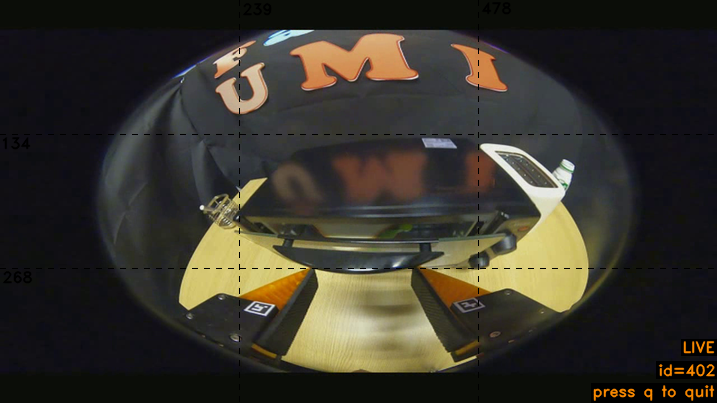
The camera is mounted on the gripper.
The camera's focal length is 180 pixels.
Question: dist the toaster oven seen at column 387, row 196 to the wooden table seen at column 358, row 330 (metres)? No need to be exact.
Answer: 0.24 m

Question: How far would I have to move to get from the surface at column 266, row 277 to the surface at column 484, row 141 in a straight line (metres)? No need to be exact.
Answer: 0.72 m

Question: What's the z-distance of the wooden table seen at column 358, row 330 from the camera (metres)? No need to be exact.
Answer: 0.23 m

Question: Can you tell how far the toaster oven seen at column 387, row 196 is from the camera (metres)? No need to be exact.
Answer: 0.18 m

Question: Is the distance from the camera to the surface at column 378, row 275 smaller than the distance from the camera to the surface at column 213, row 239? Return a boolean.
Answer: true

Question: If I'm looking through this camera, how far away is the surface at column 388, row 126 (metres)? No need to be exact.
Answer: 0.47 m

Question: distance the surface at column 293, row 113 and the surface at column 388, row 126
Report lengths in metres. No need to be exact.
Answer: 0.29 m

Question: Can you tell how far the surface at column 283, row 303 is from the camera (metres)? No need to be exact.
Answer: 0.08 m

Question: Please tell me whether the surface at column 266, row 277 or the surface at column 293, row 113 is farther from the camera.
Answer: the surface at column 293, row 113

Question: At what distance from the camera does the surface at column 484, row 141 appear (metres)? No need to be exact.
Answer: 0.44 m

